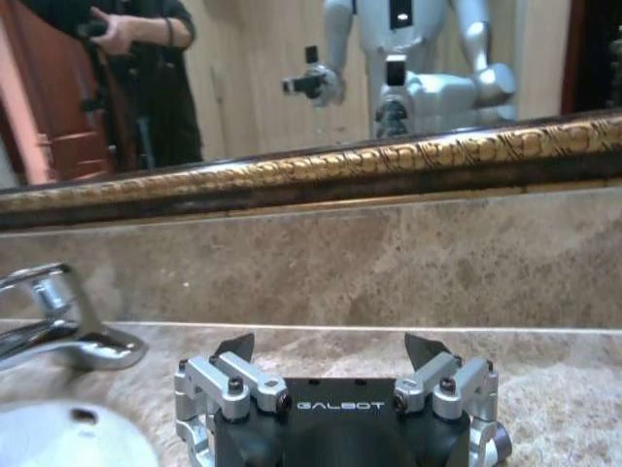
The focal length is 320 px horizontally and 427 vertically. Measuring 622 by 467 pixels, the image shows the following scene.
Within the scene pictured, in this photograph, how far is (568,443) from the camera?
262 mm

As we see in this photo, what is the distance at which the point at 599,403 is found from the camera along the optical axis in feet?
0.936

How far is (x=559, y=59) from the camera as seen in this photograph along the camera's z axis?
137.0 cm

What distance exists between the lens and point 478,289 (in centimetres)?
36.8

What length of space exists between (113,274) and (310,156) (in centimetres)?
35.4

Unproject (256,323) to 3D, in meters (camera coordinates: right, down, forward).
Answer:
(-0.084, 0.090, 0.452)

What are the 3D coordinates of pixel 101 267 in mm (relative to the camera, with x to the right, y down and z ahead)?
(-334, 32, 492)

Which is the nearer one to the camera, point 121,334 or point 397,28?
point 121,334

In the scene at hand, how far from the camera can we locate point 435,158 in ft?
1.080

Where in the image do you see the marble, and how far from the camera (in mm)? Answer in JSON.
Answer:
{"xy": [328, 348], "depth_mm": 395}

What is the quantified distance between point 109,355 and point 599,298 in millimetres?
596

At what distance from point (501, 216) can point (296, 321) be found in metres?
0.266

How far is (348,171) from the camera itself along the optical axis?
35.4 centimetres

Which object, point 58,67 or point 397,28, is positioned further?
point 58,67

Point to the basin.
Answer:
(68, 446)

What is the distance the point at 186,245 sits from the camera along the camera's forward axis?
1.460ft

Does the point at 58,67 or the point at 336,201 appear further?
the point at 58,67

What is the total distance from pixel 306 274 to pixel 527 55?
69.96 inches

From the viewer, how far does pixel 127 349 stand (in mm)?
433
